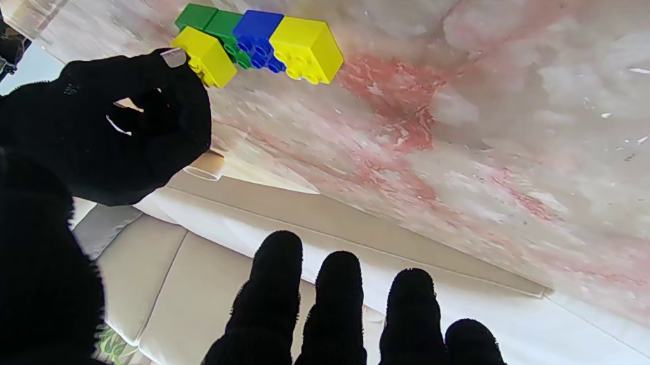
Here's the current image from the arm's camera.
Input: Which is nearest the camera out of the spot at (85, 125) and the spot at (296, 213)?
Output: the spot at (85, 125)
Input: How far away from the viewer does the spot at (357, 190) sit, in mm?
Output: 497 mm
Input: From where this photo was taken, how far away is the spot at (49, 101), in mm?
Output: 211 mm
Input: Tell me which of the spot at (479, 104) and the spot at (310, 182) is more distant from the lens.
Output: the spot at (310, 182)
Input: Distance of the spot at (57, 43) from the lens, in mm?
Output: 576 mm
